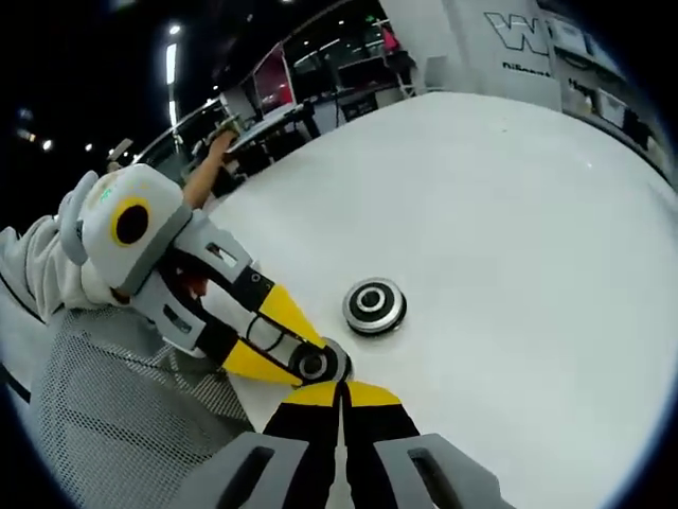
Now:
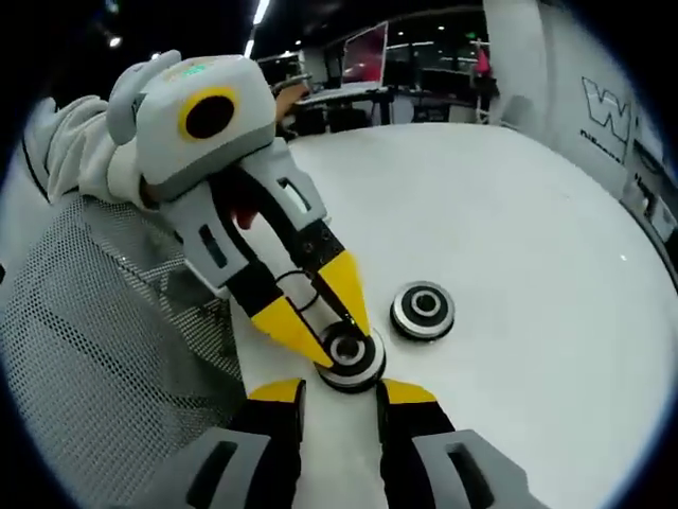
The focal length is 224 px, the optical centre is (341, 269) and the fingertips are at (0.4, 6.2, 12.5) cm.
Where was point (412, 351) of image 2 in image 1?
[375, 346]
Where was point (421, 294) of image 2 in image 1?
[364, 293]
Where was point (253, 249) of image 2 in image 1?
[208, 311]
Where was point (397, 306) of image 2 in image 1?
[347, 311]
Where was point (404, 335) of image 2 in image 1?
[362, 334]
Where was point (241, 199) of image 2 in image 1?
[187, 273]
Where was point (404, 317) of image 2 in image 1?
[355, 319]
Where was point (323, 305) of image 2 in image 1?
[286, 335]
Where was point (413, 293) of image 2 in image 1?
[357, 294]
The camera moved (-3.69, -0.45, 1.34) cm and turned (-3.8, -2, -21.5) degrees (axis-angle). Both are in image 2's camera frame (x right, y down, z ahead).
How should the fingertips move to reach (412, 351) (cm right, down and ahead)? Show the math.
Same point in image 1: (375, 346)
Lens distortion: too large to triangulate
Estimated depth ~ 13.6 cm
Right of the camera ~ 4.7 cm
Down from the camera ~ 5.4 cm
Offset = (right, down, depth) - fingertips = (4.7, 5.4, 13.6) - (0.4, 6.2, 12.5) = (4.3, -0.8, 1.1) cm
Between the fingers? maybe
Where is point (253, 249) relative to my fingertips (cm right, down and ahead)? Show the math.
Same point in image 1: (208, 311)
Lens distortion: too large to triangulate
Estimated depth ~ 22.1 cm
Right of the camera ~ -9.2 cm
Down from the camera ~ -2.1 cm
Offset = (right, down, depth) - fingertips = (-9.2, -2.1, 22.1) - (0.4, 6.2, 12.5) = (-9.6, -8.3, 9.6) cm
Between the fingers? no
